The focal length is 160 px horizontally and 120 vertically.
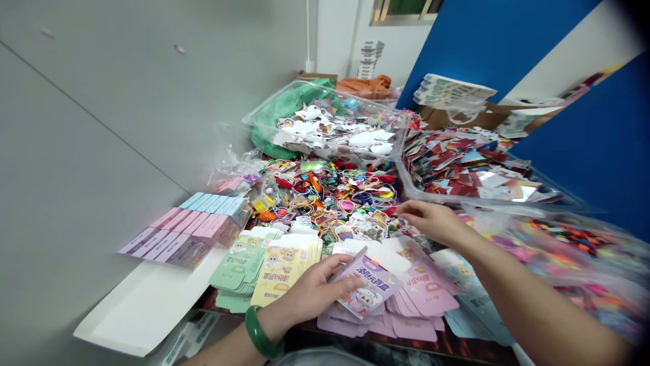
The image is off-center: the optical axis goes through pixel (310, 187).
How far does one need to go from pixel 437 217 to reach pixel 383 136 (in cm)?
37.4

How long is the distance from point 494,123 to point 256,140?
1204 mm

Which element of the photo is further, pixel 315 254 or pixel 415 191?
pixel 415 191

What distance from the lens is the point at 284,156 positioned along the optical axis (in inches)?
23.98

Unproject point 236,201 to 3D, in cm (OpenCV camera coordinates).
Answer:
(-18.0, 4.4, 38.7)

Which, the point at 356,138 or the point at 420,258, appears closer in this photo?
the point at 420,258

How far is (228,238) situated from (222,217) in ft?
0.238

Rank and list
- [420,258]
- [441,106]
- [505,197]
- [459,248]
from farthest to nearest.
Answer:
[441,106], [505,197], [420,258], [459,248]

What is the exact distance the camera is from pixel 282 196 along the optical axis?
43.2 cm

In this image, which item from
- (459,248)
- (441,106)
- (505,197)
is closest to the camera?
(459,248)

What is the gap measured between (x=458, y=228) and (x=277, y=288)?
30.8cm

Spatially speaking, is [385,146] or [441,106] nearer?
[385,146]

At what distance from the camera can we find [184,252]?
31.0cm

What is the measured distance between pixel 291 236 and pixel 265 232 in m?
0.065

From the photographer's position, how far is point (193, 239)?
0.328 meters

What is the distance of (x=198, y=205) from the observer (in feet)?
1.247

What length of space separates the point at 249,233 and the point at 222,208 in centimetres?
10.0

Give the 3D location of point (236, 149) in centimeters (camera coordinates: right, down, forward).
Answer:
(-25.1, -17.2, 54.1)

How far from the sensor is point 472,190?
0.375m

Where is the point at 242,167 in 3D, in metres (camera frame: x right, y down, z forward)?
(-0.214, -0.083, 0.503)

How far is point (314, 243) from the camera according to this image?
326mm

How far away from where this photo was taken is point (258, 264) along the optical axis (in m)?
0.301

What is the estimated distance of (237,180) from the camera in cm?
47.6
